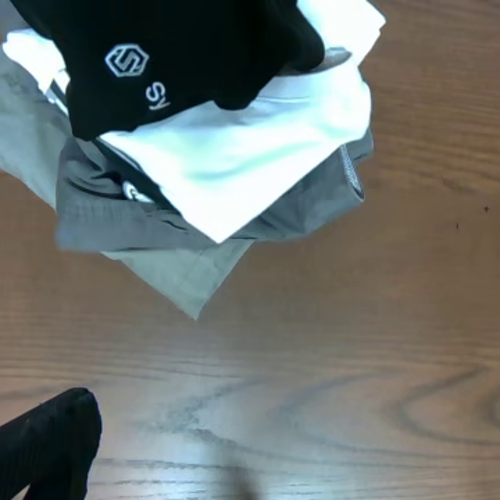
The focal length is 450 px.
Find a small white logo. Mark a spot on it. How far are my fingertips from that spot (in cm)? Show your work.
Where the fingertips would meet: pixel (308, 410), depth ≈ 9.5 cm
Small white logo: pixel (125, 57), depth ≈ 24.9 cm
Ahead = object depth − fingertip depth = 24.9 − 9.5 = 15.4 cm
Right of the fingertips ≈ -10.3 cm
Down from the fingertips ≈ -14.1 cm
Distance = √(ahead² + right² + down²) = √(15.4² + (-10.3)² + (-14.1)²) = 23.3 cm
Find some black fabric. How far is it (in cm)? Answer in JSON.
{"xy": [193, 53], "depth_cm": 26.2}
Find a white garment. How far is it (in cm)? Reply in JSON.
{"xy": [224, 159], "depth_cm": 31.8}
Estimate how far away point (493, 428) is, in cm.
45.3
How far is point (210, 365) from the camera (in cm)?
41.1
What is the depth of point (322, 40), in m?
0.335
